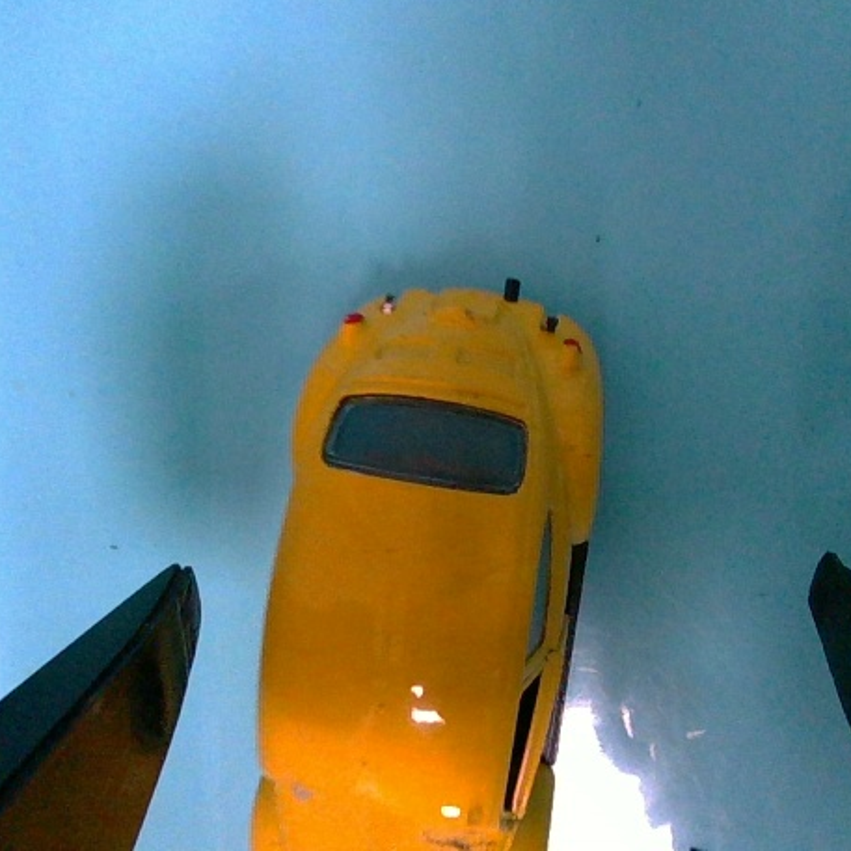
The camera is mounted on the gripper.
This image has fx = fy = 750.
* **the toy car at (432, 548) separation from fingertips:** 0.017 m.
